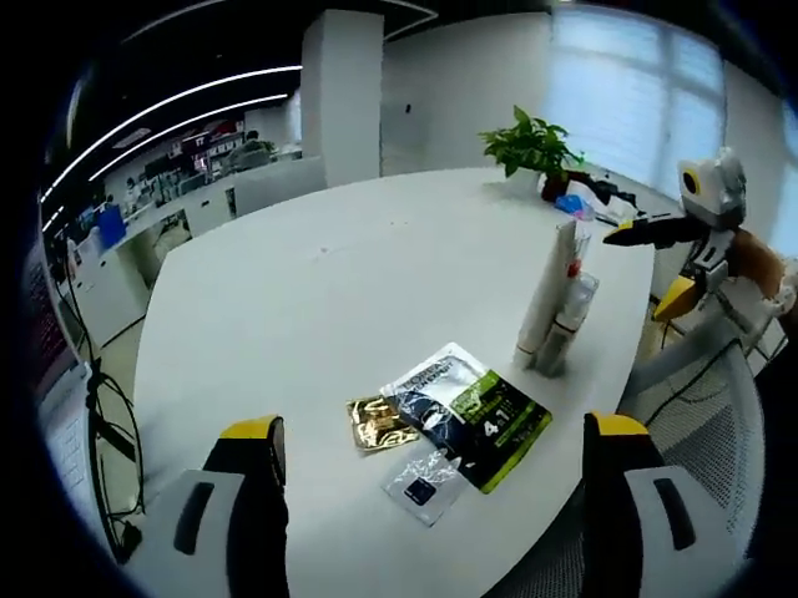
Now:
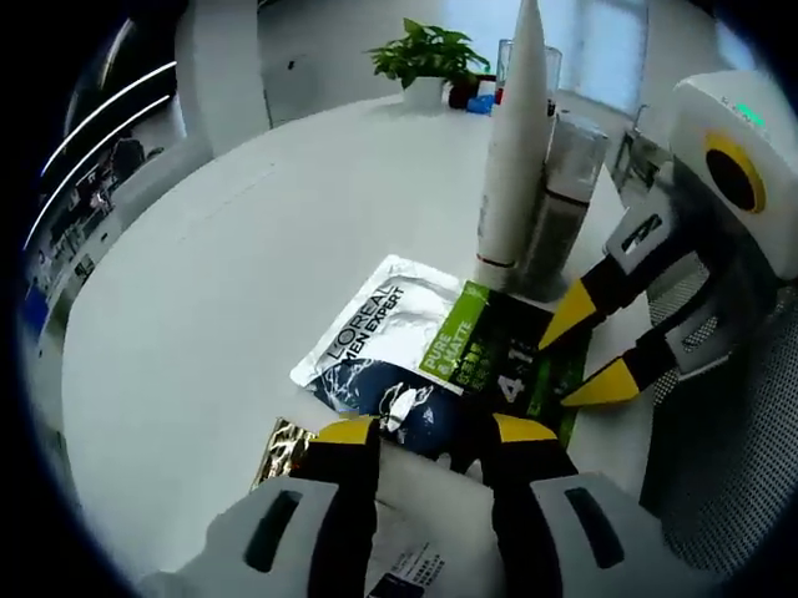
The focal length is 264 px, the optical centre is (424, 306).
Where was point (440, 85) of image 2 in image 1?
[537, 176]
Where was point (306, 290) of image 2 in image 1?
[399, 344]
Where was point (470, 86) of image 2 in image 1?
[562, 183]
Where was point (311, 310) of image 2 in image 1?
[400, 357]
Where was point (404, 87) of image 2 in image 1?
[507, 175]
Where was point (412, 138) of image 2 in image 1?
[497, 238]
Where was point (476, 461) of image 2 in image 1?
[459, 458]
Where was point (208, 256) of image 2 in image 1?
[331, 290]
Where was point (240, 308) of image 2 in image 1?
[354, 339]
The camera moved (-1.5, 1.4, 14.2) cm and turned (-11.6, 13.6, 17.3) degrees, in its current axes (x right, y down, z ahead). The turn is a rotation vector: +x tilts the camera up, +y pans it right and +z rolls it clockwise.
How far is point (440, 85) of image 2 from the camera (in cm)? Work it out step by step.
Match in image 1: (537, 176)
Lens distortion: too large to triangulate
Depth by eye ≈ 67.5 cm
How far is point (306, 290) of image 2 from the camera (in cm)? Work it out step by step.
Match in image 1: (399, 344)
Lens distortion: too large to triangulate
Depth by eye ≈ 18.6 cm
